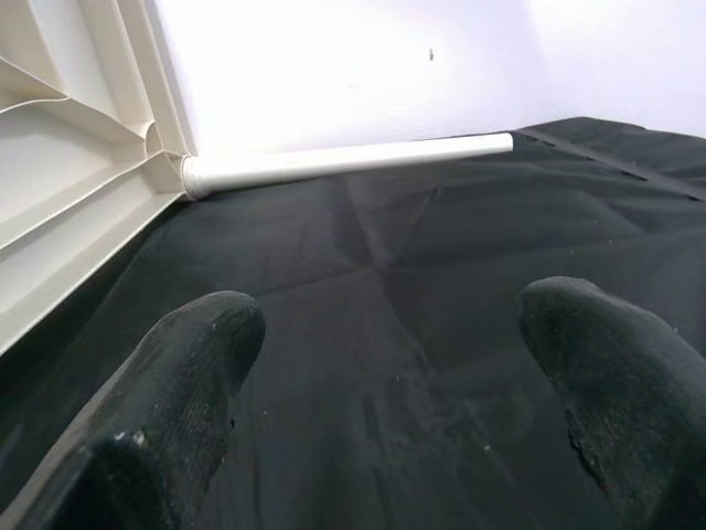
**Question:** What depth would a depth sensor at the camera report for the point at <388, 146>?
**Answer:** 53.0 centimetres

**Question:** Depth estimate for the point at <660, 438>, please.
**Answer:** 6.1 centimetres

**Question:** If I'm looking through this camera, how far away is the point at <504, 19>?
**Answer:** 49.2 centimetres

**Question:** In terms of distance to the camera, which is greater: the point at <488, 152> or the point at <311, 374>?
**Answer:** the point at <488, 152>

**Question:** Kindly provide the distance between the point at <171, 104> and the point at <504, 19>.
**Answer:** 37.6 centimetres

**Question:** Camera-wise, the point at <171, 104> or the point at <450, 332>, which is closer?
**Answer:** the point at <450, 332>

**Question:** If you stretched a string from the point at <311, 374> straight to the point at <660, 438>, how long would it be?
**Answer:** 15.7 centimetres

